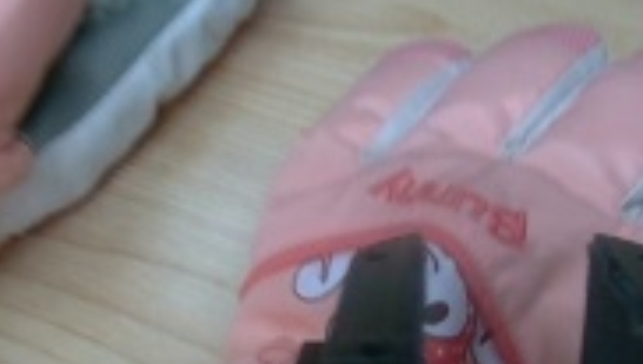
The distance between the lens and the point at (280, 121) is 20.8 cm.
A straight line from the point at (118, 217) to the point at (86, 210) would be 0.8 cm long.
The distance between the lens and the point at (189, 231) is 19.3 cm.
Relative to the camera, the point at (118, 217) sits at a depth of 19.7 cm.
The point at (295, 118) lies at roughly 20.8 cm from the camera.
